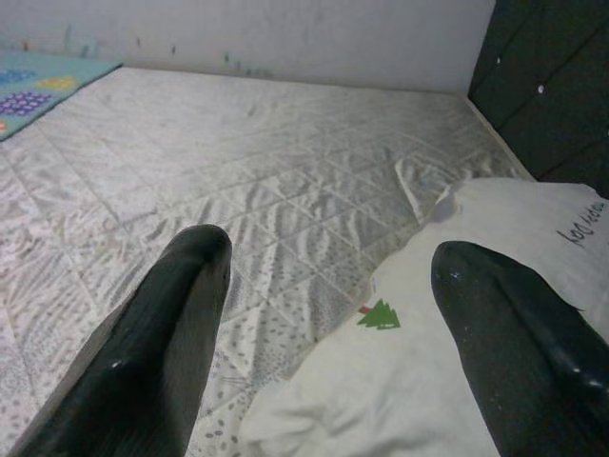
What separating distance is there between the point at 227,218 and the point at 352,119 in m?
0.57

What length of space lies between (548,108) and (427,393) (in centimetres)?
80.7

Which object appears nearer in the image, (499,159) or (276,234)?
(276,234)

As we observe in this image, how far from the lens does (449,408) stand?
30.9 centimetres

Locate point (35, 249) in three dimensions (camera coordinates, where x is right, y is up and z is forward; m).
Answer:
(-0.434, -0.032, 0.606)

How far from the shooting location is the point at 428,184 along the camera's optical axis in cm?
86.3

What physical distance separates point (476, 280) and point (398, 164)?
874 mm

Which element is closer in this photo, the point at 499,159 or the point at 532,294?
the point at 532,294

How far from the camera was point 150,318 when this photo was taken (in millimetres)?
63

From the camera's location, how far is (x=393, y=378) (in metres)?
0.34

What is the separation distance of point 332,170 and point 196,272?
2.661 feet

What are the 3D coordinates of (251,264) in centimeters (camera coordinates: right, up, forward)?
(-9.3, -5.5, 61.7)

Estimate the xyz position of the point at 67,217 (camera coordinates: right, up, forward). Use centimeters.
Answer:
(-42.7, 2.1, 67.5)

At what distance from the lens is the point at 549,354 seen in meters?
0.06

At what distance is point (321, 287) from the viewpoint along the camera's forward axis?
1.945ft

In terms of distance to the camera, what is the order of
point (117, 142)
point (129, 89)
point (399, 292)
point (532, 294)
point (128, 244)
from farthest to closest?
1. point (129, 89)
2. point (117, 142)
3. point (128, 244)
4. point (399, 292)
5. point (532, 294)

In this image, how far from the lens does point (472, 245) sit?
9.3 cm

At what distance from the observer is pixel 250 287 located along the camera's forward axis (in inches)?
22.80

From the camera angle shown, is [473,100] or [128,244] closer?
[128,244]

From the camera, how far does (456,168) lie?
92.9cm

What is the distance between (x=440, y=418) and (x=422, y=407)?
0.01m

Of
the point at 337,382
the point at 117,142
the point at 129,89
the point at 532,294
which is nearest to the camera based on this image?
the point at 532,294

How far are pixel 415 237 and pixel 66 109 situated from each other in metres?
0.98
